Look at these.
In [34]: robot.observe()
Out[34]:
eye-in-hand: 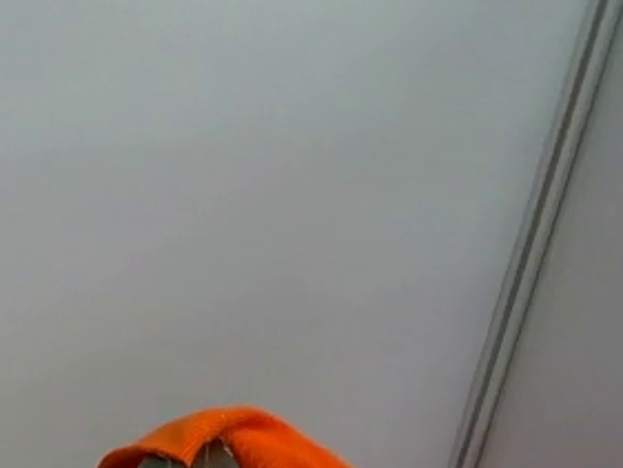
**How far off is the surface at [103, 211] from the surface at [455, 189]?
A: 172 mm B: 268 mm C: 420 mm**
C

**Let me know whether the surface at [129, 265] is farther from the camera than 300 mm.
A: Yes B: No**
A

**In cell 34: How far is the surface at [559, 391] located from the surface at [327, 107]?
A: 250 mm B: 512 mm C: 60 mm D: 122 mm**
B

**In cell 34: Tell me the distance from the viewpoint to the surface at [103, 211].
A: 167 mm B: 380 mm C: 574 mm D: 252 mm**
C

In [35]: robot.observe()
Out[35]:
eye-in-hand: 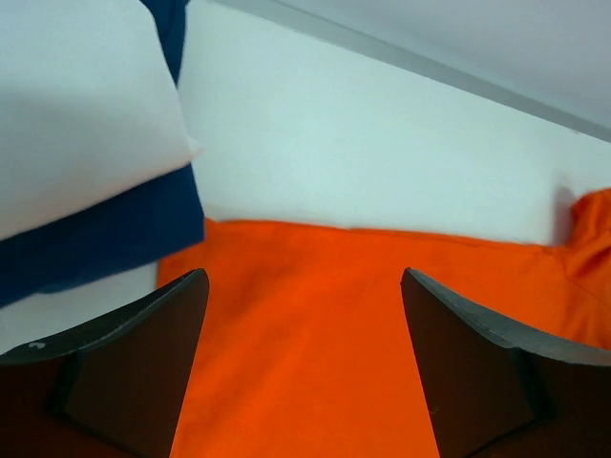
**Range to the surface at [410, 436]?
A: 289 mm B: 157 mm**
A

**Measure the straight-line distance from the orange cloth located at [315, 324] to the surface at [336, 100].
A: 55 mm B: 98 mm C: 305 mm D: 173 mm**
D

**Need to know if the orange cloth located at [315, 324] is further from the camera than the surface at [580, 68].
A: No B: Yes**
A

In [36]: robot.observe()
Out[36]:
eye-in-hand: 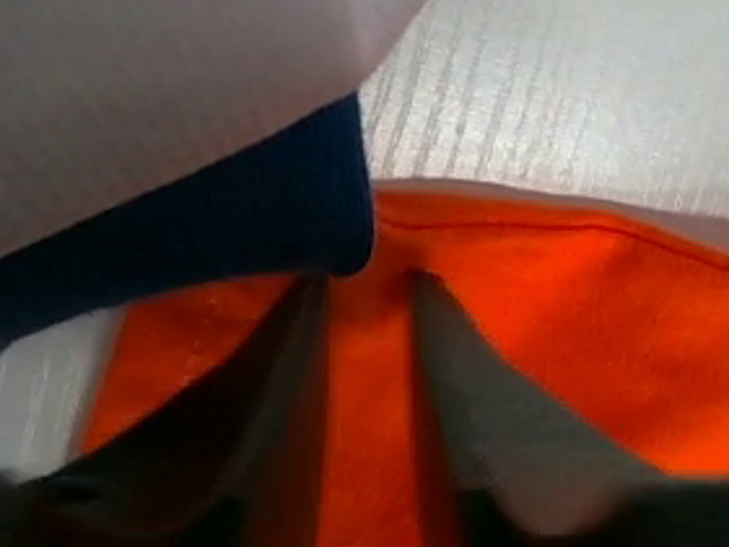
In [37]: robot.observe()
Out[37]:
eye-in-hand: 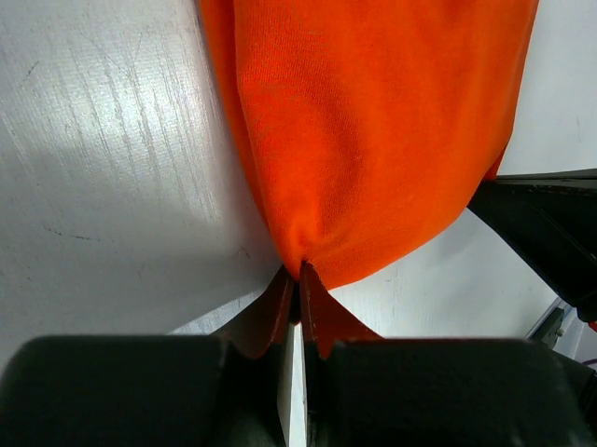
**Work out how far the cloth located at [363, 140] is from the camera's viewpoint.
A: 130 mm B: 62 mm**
A

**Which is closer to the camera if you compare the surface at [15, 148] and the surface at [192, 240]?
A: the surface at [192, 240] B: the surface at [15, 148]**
B

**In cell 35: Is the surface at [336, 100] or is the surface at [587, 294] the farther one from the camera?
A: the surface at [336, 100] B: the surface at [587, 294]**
B

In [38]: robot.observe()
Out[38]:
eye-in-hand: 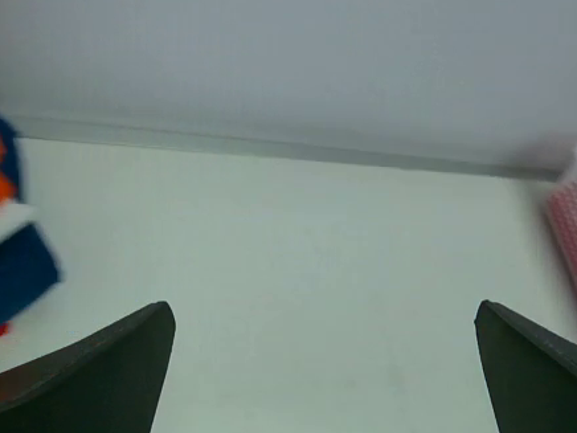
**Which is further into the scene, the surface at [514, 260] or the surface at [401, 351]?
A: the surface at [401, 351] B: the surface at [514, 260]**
B

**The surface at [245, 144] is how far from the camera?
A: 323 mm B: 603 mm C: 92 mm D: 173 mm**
B

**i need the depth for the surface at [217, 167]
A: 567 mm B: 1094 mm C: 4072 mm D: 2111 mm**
A

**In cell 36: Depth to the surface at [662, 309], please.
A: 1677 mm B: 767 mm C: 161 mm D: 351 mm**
C

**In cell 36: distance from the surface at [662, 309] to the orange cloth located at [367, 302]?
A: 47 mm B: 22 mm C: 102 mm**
A

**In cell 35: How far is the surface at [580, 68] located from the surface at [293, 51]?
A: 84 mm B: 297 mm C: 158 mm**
B

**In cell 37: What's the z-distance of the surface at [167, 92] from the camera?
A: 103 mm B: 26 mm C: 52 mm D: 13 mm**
A

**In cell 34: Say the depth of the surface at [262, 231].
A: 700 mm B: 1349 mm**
A

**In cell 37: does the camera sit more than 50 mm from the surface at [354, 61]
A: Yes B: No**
A

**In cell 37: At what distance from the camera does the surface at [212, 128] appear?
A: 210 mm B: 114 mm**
B

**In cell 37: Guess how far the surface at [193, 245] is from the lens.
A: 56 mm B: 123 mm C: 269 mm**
B

